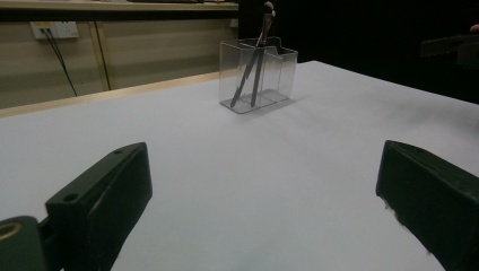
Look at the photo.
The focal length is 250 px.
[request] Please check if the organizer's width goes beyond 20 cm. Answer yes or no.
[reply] no
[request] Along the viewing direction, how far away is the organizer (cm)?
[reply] 36.3 cm
